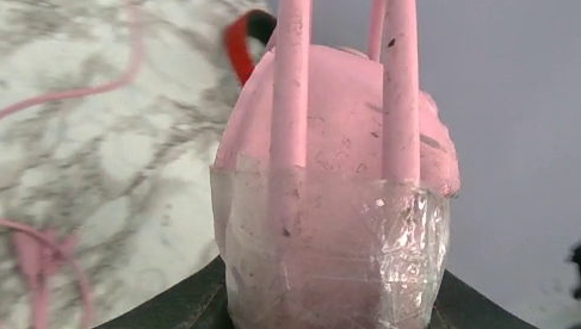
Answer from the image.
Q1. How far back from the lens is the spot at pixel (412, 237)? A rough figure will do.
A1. Somewhere near 0.08 m.

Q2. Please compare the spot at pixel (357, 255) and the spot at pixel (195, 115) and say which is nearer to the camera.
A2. The spot at pixel (357, 255) is nearer.

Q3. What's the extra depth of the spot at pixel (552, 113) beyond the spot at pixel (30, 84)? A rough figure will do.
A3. 0.26 m.

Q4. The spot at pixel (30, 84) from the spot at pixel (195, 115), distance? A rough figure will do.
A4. roughly 0.18 m

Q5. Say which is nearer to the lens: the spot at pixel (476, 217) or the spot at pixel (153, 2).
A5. That would be the spot at pixel (153, 2).

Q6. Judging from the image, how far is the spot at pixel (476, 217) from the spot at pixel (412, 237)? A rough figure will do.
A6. 0.77 m

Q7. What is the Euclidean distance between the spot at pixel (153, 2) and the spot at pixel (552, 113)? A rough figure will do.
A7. Close to 0.54 m.

